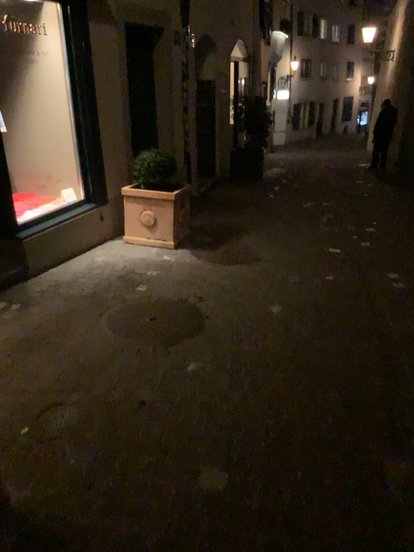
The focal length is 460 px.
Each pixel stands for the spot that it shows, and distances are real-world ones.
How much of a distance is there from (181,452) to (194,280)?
1950mm

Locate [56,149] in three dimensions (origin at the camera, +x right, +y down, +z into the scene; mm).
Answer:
(-1514, -1223, 4648)

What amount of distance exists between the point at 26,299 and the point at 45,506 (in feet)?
6.36

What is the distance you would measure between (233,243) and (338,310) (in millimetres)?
1686

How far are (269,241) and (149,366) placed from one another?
257 centimetres

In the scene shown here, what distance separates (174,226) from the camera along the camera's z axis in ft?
15.3

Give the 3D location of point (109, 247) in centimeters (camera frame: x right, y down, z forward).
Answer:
(-94, -21, 448)

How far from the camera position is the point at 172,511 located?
165cm

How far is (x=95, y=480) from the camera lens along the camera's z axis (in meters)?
1.77

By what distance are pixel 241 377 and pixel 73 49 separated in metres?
3.31

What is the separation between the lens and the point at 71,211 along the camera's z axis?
427cm

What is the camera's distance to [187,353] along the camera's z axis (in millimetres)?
2689

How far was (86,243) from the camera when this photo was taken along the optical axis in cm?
445

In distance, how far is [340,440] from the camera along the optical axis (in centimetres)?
201

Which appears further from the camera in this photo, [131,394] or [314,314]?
[314,314]

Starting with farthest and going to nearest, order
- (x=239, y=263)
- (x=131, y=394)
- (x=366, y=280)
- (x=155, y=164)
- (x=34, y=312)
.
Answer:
(x=155, y=164) > (x=239, y=263) > (x=366, y=280) > (x=34, y=312) > (x=131, y=394)

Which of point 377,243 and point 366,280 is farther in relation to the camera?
point 377,243

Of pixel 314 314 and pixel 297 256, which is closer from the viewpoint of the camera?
pixel 314 314

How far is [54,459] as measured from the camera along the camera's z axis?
1.88 metres

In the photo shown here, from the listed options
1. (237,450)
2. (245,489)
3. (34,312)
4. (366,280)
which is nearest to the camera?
(245,489)

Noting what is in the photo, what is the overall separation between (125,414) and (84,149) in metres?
2.99

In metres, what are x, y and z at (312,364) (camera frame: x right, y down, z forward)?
(0.60, 0.53, 2.58)

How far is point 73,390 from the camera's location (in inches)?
91.3
